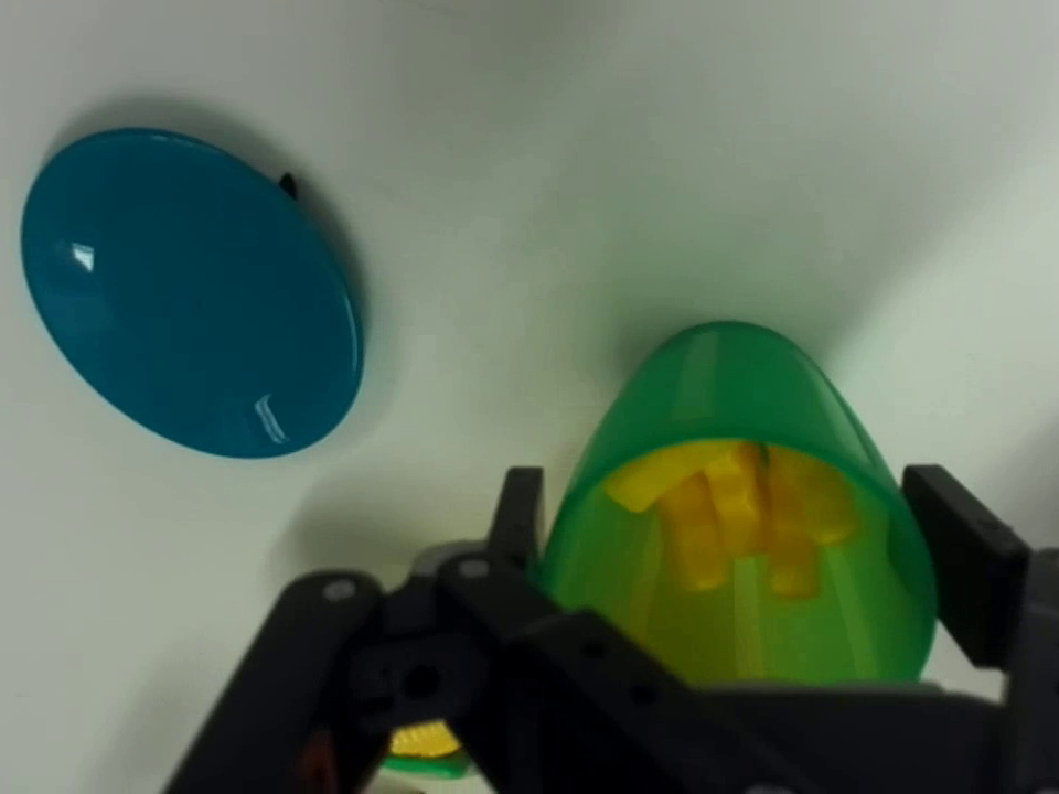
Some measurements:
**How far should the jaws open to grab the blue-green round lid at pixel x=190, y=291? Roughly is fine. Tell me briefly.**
I'd estimate 4 inches.

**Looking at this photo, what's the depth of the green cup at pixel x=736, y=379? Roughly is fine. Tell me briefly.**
It's about 6 inches away.

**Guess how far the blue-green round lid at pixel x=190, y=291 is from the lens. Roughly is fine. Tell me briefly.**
It's roughly 9 inches from the lens.

